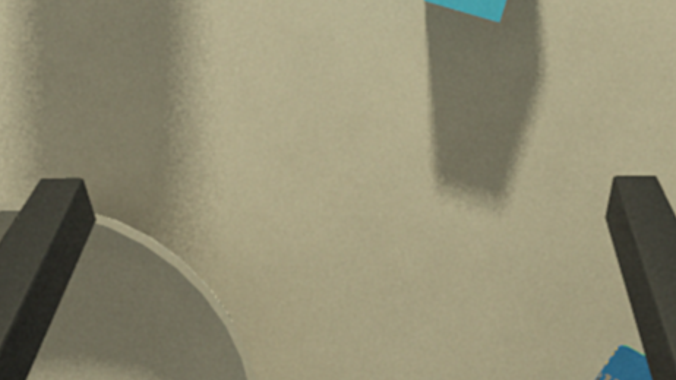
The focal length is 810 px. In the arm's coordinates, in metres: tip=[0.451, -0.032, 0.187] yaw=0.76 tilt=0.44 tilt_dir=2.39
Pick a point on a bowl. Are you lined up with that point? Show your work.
Bowl: pixel (114, 350)
Spot straight below the gripper: (390, 70)
Error right in the picture ~ -0.109 m
Error up in the picture ~ -0.110 m
Picture right, in the arm's axes = (cos(yaw), sin(yaw)) = (cos(0.76), sin(0.76)) = (0.725, 0.689)
Picture up, in the arm's axes = (-sin(yaw), cos(yaw)) = (-0.689, 0.725)
Move = error right * picture right + error up * picture up = -0.109 * (0.725, 0.689) + (-0.110) * (-0.689, 0.725) = (-0.003, -0.155) m
Target = tip + move = (0.451, -0.032) + (-0.003, -0.155) = (0.448, -0.187) m
Length of the move = sqrt((-0.003)**2 + (-0.155)**2) = 0.155 m
Lined up (within 0.02 m)? 0.155 >= 0.02, so no
